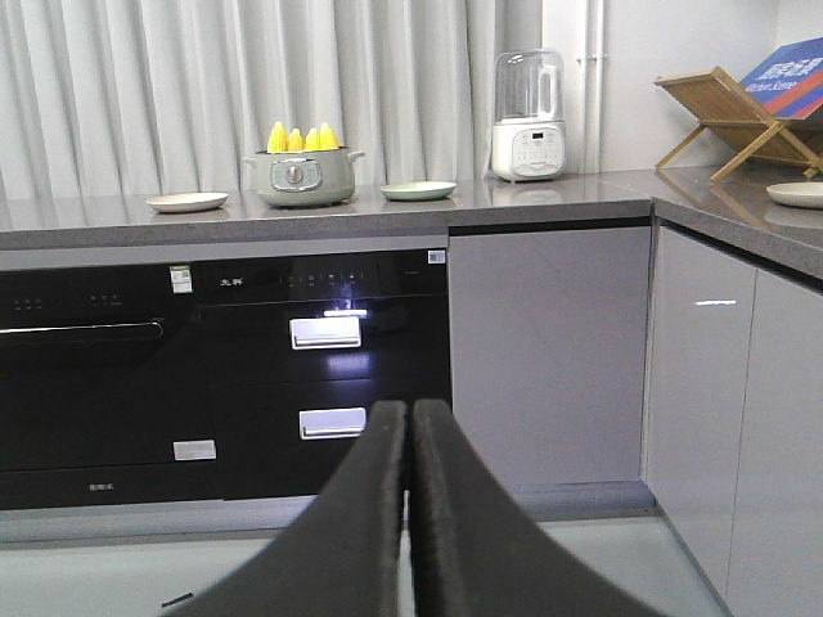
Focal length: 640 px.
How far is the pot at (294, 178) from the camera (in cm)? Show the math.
Physical size ~ 23.7 cm
Endpoints: (254, 181), (352, 174)
Size in pixels = sqrt((352 - 254)**2 + (181 - 174)**2) = 98 px
Distance = focal length * physical size / size in pixels = 640 * 23.7 / 98 = 154.8 cm
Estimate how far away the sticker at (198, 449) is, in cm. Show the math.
Physical size ~ 9.9 cm
Endpoints: (174, 451), (215, 449)
Size in pixels = sqrt((215 - 174)**2 + (451 - 449)**2) = 41 px
Distance = focal length * physical size / size in pixels = 640 * 9.9 / 41 = 154.5 cm
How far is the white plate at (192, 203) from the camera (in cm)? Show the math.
Physical size ~ 17.1 cm
Endpoints: (148, 203), (221, 203)
Size in pixels = 221 - 148 = 73 px
Distance = focal length * physical size / size in pixels = 640 * 17.1 / 73 = 149.9 cm
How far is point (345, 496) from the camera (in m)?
0.084
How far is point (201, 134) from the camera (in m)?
1.988
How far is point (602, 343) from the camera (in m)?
1.510
